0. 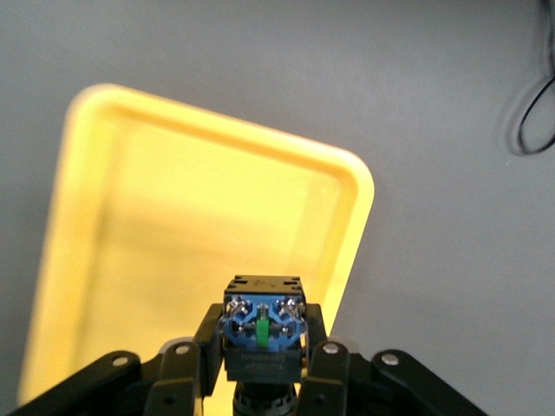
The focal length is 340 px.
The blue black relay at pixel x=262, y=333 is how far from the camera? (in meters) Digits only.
0.135
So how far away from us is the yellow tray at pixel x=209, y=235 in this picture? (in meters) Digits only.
0.322
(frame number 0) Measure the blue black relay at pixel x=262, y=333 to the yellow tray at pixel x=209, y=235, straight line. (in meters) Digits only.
0.199
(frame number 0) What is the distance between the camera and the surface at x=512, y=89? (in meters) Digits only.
0.307
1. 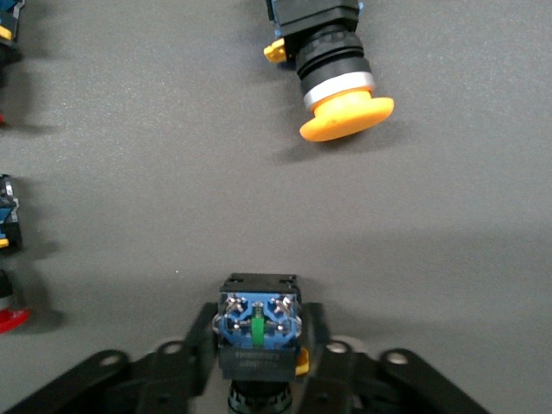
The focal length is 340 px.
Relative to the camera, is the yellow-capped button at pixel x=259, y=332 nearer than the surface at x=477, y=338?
yes
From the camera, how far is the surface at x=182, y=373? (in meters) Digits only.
0.102
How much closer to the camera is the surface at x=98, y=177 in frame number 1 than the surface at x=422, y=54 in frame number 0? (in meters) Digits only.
0.137
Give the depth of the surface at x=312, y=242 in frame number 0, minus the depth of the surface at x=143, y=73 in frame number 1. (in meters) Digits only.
0.167
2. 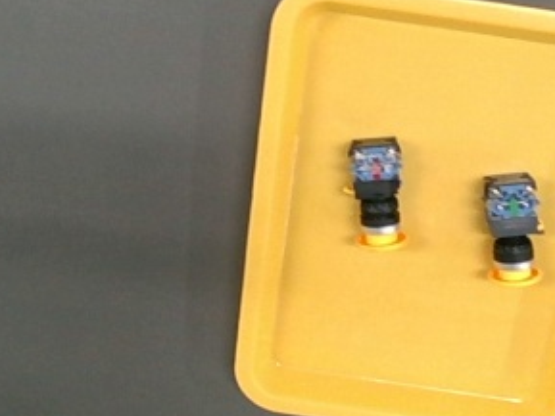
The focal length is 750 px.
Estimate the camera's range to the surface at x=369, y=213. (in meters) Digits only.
0.528
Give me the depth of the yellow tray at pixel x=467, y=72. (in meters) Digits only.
0.515
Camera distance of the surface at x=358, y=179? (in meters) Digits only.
0.518
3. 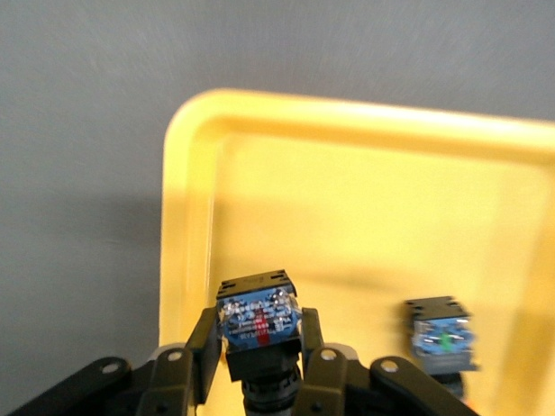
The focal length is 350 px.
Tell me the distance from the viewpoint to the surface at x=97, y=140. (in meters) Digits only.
0.241
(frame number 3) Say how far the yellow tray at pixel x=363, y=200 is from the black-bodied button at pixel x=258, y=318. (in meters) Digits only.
0.118
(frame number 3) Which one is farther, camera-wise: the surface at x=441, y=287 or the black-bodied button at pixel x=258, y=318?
surface at x=441, y=287
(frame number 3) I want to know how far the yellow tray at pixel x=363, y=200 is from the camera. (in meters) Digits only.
0.232
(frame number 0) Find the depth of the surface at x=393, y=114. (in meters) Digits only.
0.309
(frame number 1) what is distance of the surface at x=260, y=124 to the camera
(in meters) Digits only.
0.157
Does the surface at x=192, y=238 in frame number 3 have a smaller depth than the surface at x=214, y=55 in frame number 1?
no
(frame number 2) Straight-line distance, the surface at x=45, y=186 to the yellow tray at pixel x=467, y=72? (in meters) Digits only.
0.331
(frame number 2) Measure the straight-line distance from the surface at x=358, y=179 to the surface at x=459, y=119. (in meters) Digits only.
0.086
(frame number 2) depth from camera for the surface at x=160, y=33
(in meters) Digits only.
0.535
